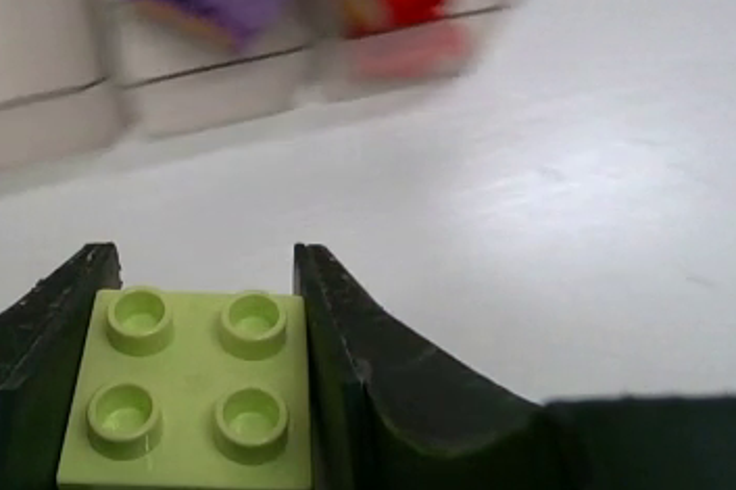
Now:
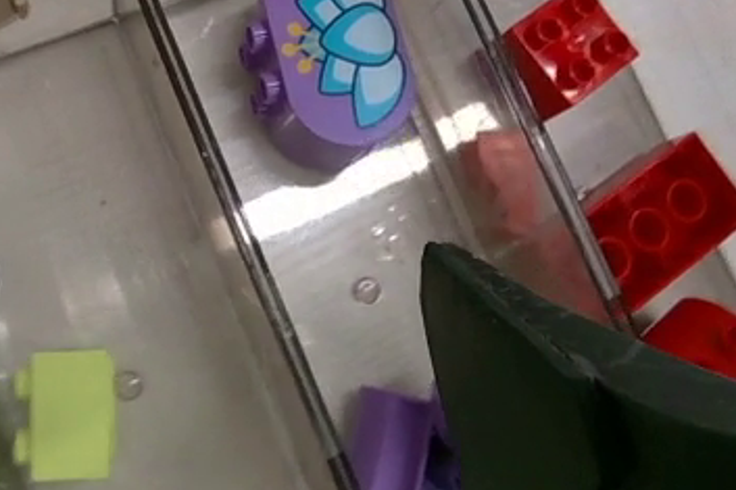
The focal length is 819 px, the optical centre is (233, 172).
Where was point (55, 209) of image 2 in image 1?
out of view
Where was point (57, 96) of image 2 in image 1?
out of view
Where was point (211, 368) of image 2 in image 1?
out of view
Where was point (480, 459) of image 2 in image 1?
on the gripper
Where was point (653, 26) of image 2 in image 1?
out of view
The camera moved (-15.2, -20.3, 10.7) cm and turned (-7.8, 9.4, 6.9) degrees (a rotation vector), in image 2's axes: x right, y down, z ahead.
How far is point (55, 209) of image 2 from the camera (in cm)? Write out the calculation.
Match in image 1: out of view, so can't triangulate
Estimated depth ≈ 24.8 cm
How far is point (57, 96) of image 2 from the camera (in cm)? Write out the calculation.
Match in image 1: out of view, so can't triangulate
Estimated depth ≈ 25.5 cm
